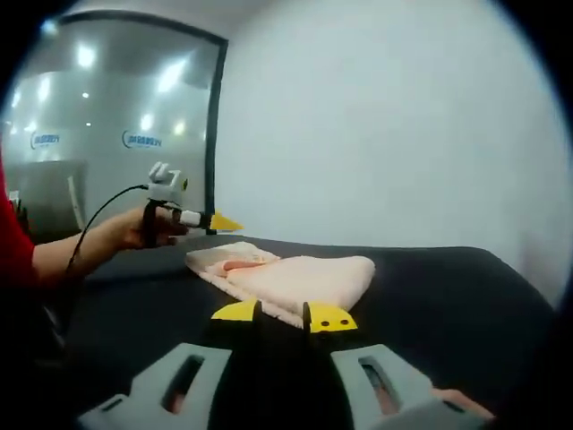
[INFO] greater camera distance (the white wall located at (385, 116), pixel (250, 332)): white wall located at (385, 116)
